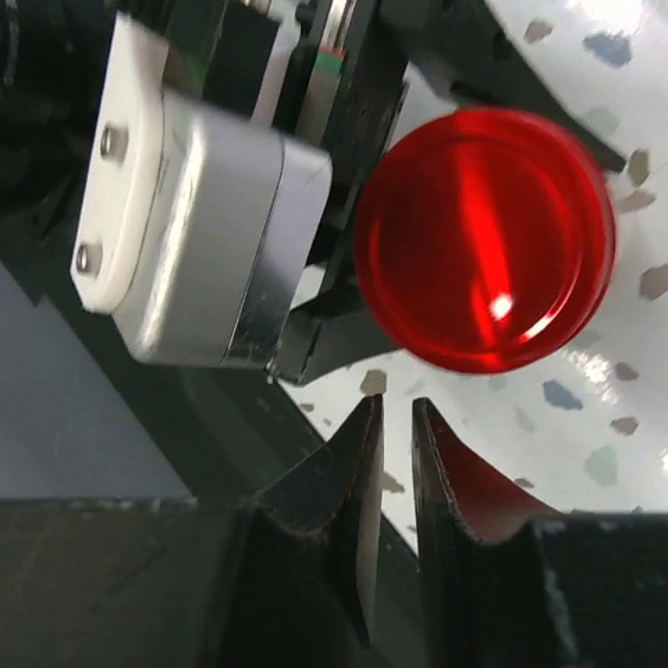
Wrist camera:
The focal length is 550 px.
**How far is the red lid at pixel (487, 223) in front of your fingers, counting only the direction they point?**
around 20 millimeters

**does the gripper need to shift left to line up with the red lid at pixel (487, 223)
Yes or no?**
no

